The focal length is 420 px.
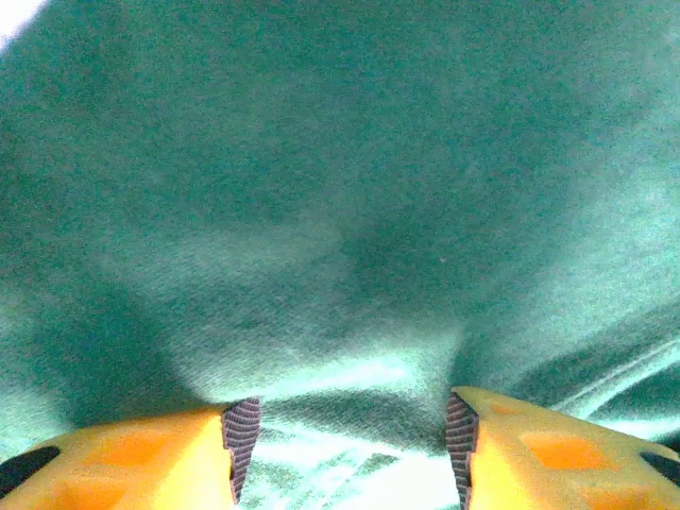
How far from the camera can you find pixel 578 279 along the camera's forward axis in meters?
0.083

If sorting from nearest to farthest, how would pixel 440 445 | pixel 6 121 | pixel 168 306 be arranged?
pixel 6 121 → pixel 168 306 → pixel 440 445

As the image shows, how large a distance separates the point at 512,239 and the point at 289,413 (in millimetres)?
56

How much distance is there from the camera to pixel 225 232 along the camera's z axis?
2.54 inches

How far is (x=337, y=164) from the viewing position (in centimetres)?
6.0

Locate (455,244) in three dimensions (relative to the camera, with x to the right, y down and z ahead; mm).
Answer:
(21, -2, 74)

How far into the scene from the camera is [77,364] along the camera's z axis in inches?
2.90

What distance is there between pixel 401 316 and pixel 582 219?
3.8cm

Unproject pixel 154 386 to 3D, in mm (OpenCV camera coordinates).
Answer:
(-35, 25, 77)

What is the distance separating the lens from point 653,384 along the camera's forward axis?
9.7cm

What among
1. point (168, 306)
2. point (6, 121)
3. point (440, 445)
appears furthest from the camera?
point (440, 445)

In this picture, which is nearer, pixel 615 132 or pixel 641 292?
pixel 615 132

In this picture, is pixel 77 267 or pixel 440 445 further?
pixel 440 445

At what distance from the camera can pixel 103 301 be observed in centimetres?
6.8

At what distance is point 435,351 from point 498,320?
0.047ft

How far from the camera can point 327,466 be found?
3.93 inches

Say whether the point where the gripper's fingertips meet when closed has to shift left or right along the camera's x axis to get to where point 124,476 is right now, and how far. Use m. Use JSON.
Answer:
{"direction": "left", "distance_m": 0.031}

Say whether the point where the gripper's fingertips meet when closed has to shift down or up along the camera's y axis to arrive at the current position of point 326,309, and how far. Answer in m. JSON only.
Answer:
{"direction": "up", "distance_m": 0.024}

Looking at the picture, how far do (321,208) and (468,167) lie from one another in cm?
2.4

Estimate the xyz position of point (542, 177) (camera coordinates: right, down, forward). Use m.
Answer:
(0.033, -0.013, 0.068)

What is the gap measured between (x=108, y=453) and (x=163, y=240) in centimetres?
3.5

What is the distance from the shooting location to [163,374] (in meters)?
0.076

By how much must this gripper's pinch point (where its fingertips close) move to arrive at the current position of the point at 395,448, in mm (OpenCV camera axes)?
(12, 12, 4)

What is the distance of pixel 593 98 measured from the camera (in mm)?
60

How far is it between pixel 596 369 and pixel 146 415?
96mm

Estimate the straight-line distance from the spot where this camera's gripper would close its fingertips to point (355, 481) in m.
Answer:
0.027

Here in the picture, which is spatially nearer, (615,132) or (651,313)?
(615,132)
